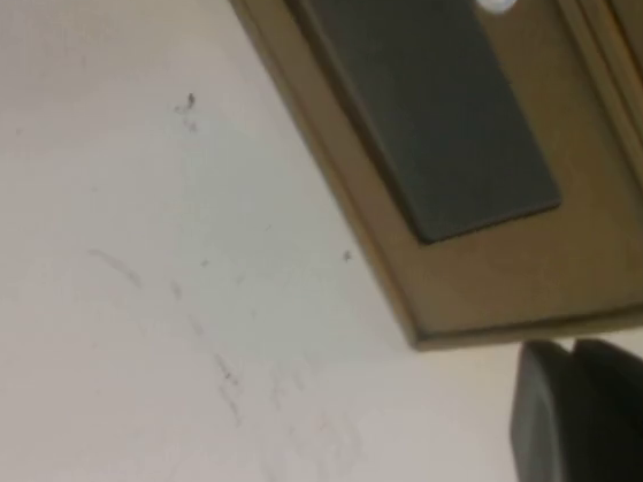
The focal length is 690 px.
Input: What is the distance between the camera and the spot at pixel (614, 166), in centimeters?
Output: approx. 23.8 centimeters
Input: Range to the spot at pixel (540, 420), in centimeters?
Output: approx. 10.3 centimeters
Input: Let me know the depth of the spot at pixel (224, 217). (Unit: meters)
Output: approx. 0.305 meters
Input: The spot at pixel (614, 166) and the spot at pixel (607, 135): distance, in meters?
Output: approx. 0.011 meters
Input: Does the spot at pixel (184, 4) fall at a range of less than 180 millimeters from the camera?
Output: no
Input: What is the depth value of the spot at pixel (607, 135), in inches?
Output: approx. 9.2 inches
